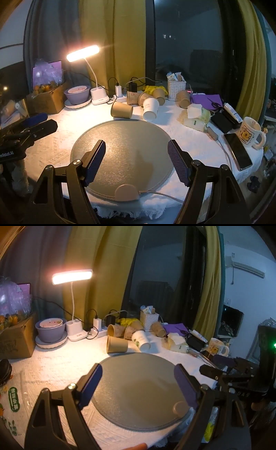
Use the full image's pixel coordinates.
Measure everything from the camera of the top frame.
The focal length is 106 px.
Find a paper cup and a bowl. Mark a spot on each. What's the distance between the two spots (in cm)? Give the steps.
Paper cup: at (121, 110), depth: about 40.7 cm
Bowl: at (77, 94), depth: about 49.1 cm
Gap in the image plane: about 26.5 cm
Depth gap = 49.1 - 40.7 = 8.4 cm
Total distance = sqrt(gap in the image plane^2 + depth gap^2) = sqrt(26.5^2 + 8.4^2) = 27.8 cm
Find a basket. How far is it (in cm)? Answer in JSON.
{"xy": [176, 89], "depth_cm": 53.4}
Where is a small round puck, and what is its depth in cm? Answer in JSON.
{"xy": [127, 192], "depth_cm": 16.7}
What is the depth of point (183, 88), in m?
0.526
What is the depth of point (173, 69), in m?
0.672
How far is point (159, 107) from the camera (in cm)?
50.1
